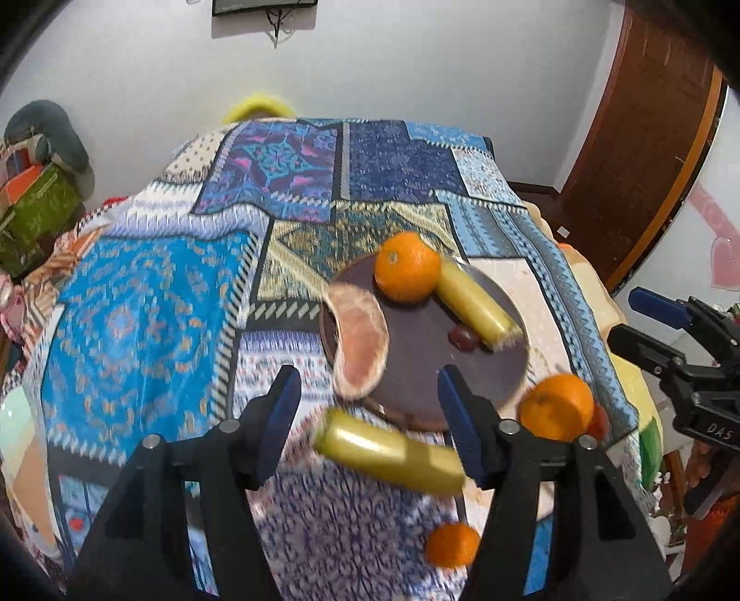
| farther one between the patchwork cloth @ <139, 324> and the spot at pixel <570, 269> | the spot at pixel <570, 269> |
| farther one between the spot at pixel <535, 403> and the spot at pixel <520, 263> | the spot at pixel <520, 263> |
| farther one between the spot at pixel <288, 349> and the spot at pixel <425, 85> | the spot at pixel <425, 85> |
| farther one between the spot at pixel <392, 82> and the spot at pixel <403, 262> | the spot at pixel <392, 82> |
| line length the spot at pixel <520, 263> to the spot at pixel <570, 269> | 0.10 meters |
